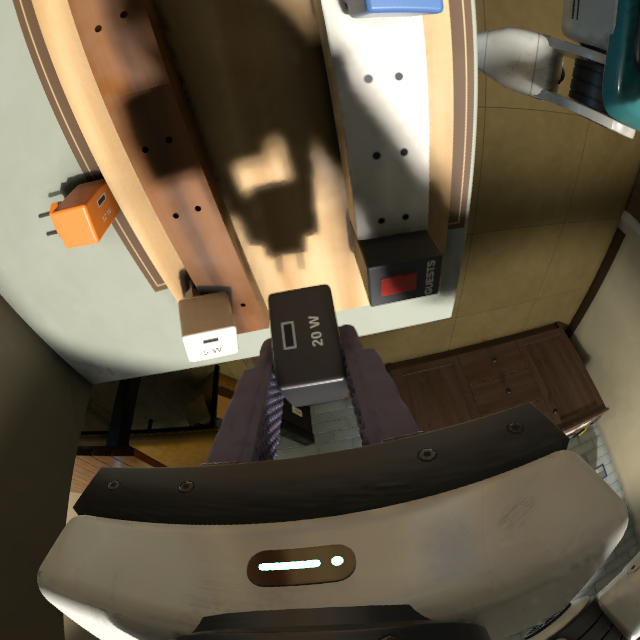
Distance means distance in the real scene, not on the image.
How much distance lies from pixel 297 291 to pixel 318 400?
0.218ft

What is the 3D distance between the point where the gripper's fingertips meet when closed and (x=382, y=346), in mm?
1755

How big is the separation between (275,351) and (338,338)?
3.3 cm

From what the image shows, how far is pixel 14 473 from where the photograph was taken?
231mm

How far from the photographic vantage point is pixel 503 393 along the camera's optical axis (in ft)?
5.687

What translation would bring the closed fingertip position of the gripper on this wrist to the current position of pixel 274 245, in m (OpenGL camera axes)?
(-0.035, 0.084, -0.071)

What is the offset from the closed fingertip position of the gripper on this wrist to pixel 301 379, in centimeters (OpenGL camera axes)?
(-0.3, -1.1, 5.2)

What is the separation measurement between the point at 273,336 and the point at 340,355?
0.036 m

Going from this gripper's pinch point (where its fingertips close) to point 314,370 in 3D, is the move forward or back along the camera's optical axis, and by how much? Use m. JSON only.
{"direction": "back", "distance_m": 0.050}

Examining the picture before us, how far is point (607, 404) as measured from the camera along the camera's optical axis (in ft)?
5.382

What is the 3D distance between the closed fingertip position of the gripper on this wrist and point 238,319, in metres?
0.130

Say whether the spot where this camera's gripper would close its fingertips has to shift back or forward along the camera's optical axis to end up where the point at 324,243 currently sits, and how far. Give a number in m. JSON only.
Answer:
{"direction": "forward", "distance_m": 0.076}

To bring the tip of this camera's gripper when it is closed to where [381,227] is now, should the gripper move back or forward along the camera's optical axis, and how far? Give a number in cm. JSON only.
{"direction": "forward", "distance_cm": 2.6}

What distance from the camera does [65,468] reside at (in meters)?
0.321

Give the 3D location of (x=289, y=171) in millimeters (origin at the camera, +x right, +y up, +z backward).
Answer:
(-23, 113, -227)

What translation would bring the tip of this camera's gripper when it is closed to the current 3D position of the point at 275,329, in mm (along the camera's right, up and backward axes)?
(-18, 14, 39)

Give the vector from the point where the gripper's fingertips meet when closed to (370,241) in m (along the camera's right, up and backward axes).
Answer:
(0.044, 0.079, -0.033)

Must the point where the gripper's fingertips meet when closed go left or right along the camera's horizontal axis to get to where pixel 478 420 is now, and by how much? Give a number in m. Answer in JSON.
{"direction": "right", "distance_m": 0.047}

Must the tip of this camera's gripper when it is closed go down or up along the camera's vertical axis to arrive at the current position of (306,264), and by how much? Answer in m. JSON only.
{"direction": "up", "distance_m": 0.070}

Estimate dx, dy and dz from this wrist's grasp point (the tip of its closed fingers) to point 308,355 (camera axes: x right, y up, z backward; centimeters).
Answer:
(0.0, 0.1, 4.7)
